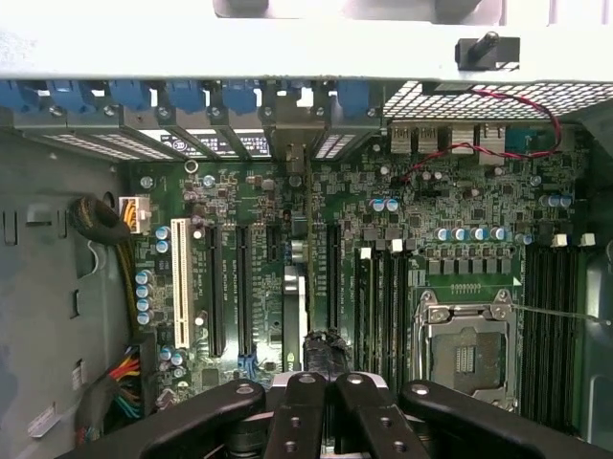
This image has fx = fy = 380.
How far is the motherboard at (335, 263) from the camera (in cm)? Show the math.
True span ≈ 27.4 cm
Opposite edges: (136, 260), (525, 267)
Span in the image = sqrt((525 - 136)^2 + (267 - 260)^2) = 389 px
Depth = focal length * true span / span in the image = 380 * 27.4 / 389 = 26.8 cm
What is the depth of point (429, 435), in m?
0.10
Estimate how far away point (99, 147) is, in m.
0.19
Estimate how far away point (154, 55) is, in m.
0.10
